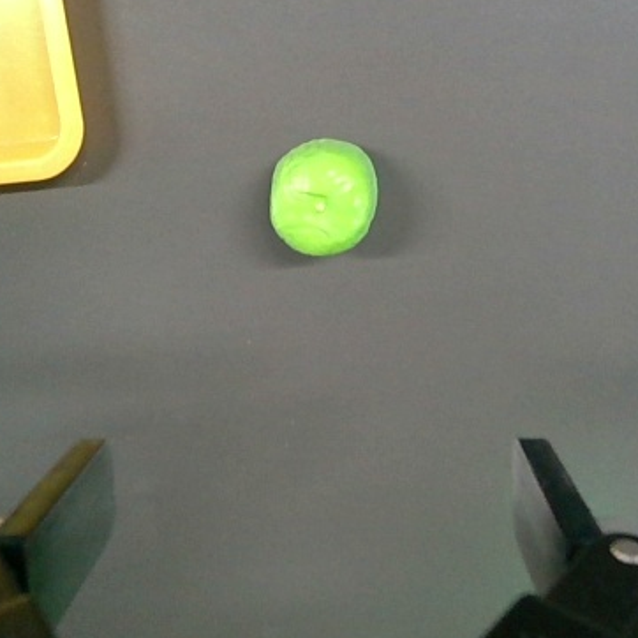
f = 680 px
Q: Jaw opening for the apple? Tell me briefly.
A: Probably around 6.7 centimetres.
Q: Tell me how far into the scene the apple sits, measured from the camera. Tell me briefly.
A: 41.3 centimetres.
